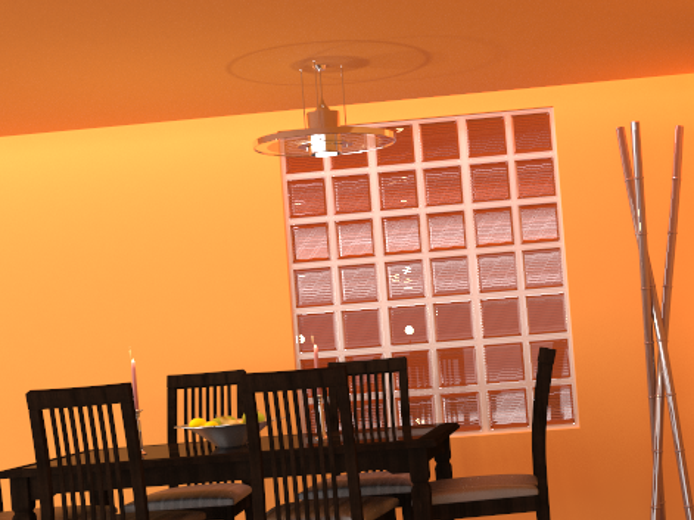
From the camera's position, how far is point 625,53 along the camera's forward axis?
4127 mm

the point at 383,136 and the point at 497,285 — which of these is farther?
the point at 497,285

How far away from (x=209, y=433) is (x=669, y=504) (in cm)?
190

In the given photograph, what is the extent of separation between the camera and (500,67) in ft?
13.9

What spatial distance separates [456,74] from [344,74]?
378 millimetres

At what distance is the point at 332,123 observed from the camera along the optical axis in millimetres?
4001

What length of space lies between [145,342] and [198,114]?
1.02m

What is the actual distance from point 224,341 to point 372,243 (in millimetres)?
692

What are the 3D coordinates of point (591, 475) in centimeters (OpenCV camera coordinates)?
(93, 82, 491)

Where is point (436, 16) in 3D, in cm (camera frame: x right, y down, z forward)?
(24, -65, 353)

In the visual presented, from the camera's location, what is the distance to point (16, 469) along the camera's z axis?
12.6 ft

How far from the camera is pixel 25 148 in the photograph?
17.7 ft

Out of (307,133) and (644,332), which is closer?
(307,133)

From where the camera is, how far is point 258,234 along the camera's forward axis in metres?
5.19

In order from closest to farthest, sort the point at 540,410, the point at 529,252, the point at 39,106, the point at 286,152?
the point at 540,410
the point at 286,152
the point at 39,106
the point at 529,252

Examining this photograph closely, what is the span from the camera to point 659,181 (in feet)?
16.1

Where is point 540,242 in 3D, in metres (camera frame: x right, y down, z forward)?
(0.74, -0.07, 5.00)

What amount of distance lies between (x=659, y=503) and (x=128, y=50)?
7.85ft

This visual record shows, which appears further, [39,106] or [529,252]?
[529,252]

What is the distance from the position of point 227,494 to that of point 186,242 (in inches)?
51.1

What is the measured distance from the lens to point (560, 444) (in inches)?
194

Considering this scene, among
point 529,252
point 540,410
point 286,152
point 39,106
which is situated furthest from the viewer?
point 529,252

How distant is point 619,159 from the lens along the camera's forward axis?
16.3 ft
